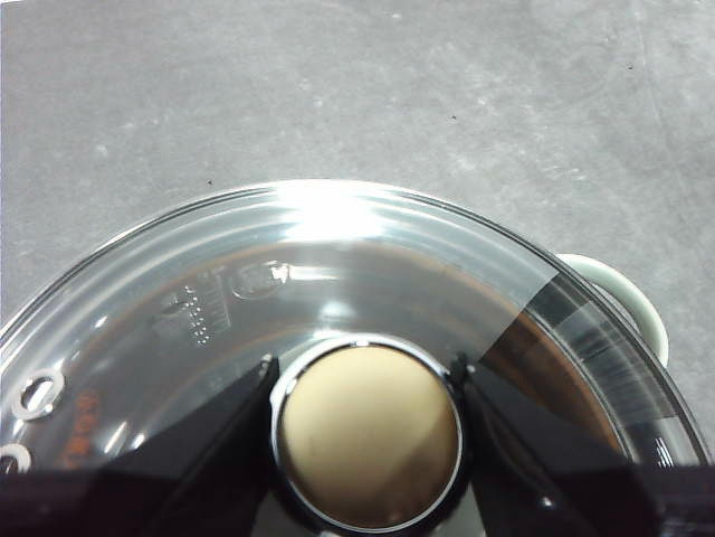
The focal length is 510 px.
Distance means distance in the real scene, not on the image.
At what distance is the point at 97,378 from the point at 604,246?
1.165 feet

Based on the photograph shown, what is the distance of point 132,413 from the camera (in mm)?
163

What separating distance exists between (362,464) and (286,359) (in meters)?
0.076

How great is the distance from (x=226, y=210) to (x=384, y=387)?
0.114 metres

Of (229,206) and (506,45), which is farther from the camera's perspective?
(506,45)

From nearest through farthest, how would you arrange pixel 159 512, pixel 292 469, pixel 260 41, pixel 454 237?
pixel 159 512 → pixel 292 469 → pixel 454 237 → pixel 260 41

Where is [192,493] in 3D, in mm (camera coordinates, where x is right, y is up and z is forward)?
(-27, -35, 79)

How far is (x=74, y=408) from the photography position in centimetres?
16.1

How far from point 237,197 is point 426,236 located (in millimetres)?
74

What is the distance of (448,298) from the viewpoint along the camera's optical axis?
18.3cm

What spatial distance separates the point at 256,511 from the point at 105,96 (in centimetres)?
42.2

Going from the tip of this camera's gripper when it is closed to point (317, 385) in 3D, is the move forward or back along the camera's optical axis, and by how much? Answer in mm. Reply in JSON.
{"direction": "back", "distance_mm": 27}

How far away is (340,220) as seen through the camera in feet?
0.633

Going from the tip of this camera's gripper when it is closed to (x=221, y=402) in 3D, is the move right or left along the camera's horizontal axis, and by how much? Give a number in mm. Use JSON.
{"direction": "left", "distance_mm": 29}

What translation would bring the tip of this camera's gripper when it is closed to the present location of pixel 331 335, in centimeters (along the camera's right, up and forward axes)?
(-1.2, 0.4, 4.6)

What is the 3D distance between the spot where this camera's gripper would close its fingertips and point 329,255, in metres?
0.065

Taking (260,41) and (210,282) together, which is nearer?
(210,282)

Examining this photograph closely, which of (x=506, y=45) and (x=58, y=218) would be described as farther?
(x=506, y=45)

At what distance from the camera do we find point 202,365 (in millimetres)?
173

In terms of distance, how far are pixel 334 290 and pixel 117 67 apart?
0.383 m

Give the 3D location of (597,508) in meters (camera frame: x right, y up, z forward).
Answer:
(0.029, -0.030, 0.065)

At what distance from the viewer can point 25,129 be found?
402 mm

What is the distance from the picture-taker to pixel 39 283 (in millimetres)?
330

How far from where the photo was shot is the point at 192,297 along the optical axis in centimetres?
17.9

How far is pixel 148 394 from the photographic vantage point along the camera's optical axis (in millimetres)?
167

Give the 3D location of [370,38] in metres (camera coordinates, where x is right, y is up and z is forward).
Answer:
(0.004, 0.229, 0.506)

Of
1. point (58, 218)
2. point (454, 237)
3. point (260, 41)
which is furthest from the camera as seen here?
point (260, 41)
